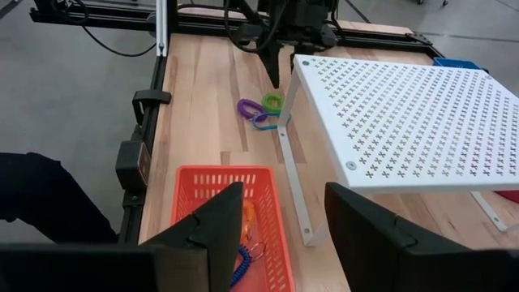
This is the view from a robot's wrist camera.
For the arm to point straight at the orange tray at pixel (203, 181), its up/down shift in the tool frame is 9.6 centimetres down.
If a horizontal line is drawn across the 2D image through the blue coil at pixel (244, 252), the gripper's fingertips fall above it.
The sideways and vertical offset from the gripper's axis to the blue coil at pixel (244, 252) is 2.8 centimetres to the left and 15.9 centimetres down.
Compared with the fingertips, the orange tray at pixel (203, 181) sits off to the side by 8.0 centimetres to the left.
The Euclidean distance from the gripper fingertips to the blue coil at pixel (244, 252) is 21.3 centimetres.
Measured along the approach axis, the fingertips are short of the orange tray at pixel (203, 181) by 19.1 centimetres.
